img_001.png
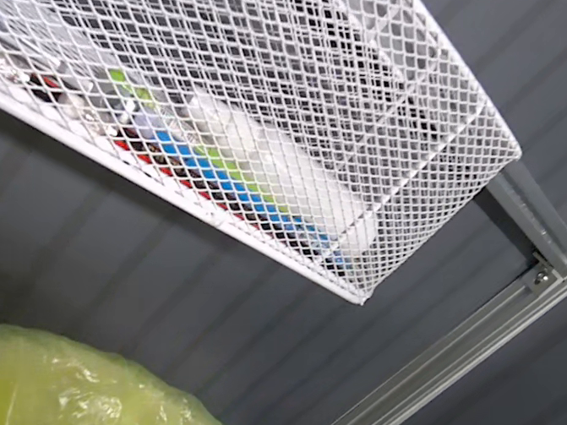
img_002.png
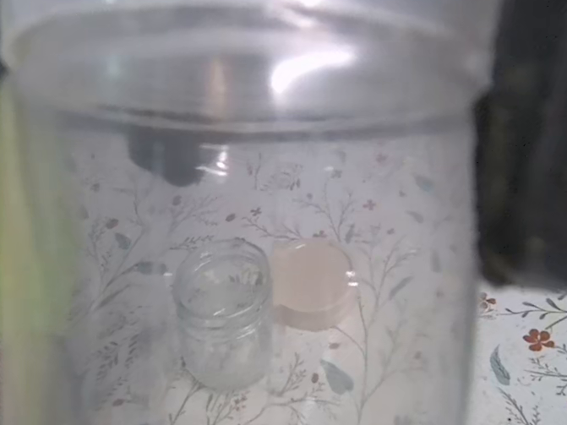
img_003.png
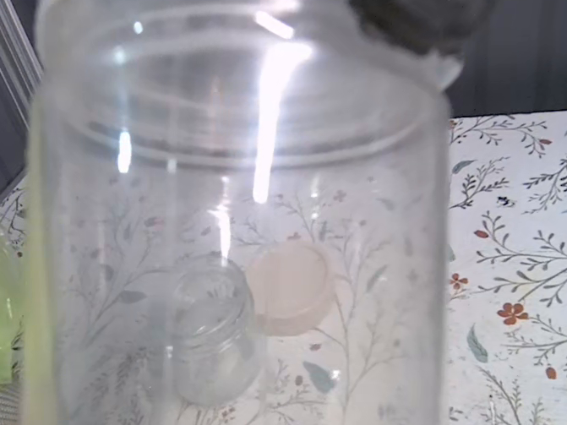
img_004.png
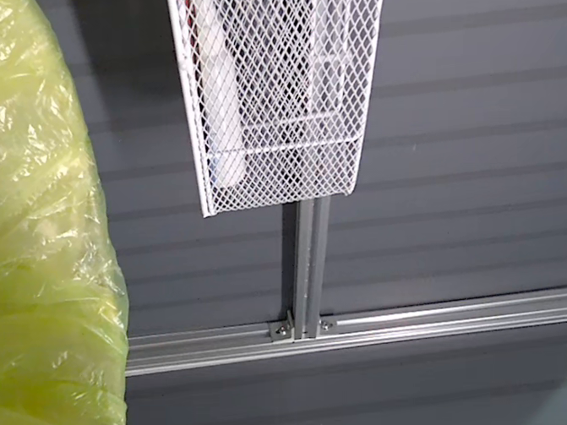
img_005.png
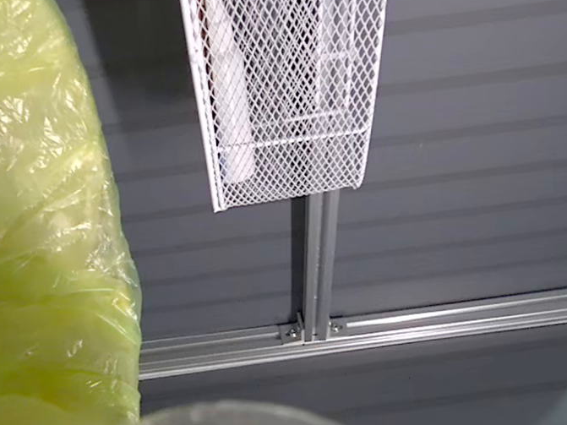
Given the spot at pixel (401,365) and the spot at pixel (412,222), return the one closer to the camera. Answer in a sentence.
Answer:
Comparing the spot at pixel (401,365) and the spot at pixel (412,222), the smaller distance from the camera belongs to the spot at pixel (412,222).
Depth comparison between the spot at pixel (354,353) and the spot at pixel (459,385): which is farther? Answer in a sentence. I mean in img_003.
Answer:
When the spot at pixel (354,353) and the spot at pixel (459,385) are compared by camera distance, the farther is the spot at pixel (459,385).
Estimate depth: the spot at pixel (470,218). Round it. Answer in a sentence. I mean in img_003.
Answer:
The camera sees the spot at pixel (470,218) at a depth of 20 inches.
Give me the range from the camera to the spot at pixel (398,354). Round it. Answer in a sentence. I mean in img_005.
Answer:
In camera coordinates, the spot at pixel (398,354) has a depth of 31 inches.
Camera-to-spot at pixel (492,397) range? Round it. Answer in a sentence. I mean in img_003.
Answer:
The z-distance from the camera to the spot at pixel (492,397) is 15 inches.
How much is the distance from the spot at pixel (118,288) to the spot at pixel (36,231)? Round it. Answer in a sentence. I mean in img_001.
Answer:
The Euclidean distance from the spot at pixel (118,288) to the spot at pixel (36,231) measures 3 inches.
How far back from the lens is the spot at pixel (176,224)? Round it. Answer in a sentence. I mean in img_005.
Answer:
Looking through the camera, the spot at pixel (176,224) is about 24 inches away.
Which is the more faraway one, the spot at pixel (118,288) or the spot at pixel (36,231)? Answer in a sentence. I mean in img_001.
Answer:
Between the spot at pixel (118,288) and the spot at pixel (36,231), the one lying at greater depth is the spot at pixel (118,288).
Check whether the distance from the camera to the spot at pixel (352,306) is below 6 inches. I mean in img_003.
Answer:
yes
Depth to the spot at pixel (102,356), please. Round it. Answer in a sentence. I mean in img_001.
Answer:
The distance from the camera to the spot at pixel (102,356) is 8 inches.
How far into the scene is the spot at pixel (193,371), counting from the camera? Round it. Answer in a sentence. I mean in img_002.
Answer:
The z-distance from the camera to the spot at pixel (193,371) is 2 inches.
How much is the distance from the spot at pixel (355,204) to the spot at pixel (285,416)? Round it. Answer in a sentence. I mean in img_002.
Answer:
The distance from the spot at pixel (355,204) to the spot at pixel (285,416) is 1 inch.
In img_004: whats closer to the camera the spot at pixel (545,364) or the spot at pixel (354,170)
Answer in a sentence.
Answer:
Checking the spot at pixel (545,364) against the spot at pixel (354,170), the one with less depth is the spot at pixel (354,170).
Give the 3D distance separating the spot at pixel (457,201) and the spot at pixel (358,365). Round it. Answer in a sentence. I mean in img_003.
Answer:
The distance separating the spot at pixel (457,201) and the spot at pixel (358,365) is roughly 19 inches.
